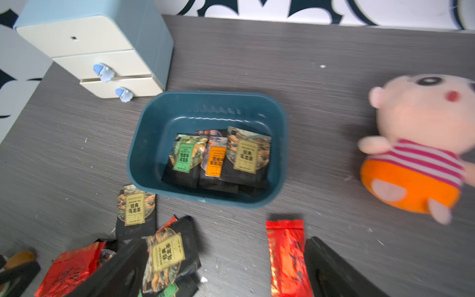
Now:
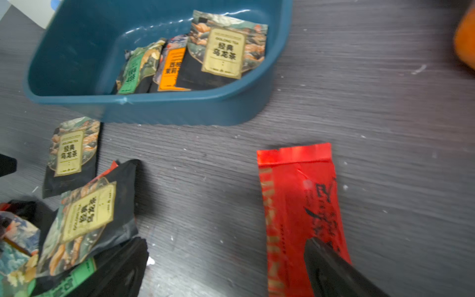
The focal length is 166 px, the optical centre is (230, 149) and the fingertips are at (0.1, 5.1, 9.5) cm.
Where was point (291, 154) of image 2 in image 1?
[283, 224]
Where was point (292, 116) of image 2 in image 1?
[284, 197]
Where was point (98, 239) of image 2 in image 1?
[179, 271]
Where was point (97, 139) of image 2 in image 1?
[154, 200]
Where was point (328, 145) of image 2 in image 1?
[301, 221]
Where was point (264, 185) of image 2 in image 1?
[269, 240]
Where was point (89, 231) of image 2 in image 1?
[171, 265]
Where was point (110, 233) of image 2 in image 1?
[186, 267]
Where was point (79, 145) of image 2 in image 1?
[142, 204]
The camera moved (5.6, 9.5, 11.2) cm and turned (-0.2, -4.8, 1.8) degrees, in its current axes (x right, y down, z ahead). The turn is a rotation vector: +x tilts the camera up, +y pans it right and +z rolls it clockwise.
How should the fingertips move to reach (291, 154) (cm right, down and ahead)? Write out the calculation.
Match in image 1: (283, 224)
Lens distortion: small, but non-square pixels can throw off triangulation
Estimated depth ~ 12.5 cm
Right of the camera = (x - centre x) * depth / focal length = (291 - 230) * 12.5 / 166 = 4.6 cm
Down from the camera = (y - centre y) * depth / focal length = (154 - 149) * 12.5 / 166 = 0.4 cm
Offset = (right, down, depth) - fingertips = (4.6, 0.4, 12.5) - (0.1, 5.1, 9.5) = (4.5, -4.7, 3.0) cm
Between the fingers? no
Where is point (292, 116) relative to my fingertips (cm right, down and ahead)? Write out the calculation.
Match in image 1: (284, 197)
Lens distortion: small, but non-square pixels can throw off triangulation
Estimated depth ~ 14.8 cm
Right of the camera ~ 5.5 cm
Down from the camera ~ -2.7 cm
Offset = (right, down, depth) - fingertips = (5.5, -2.7, 14.8) - (0.1, 5.1, 9.5) = (5.4, -7.8, 5.3) cm
Between the fingers? no
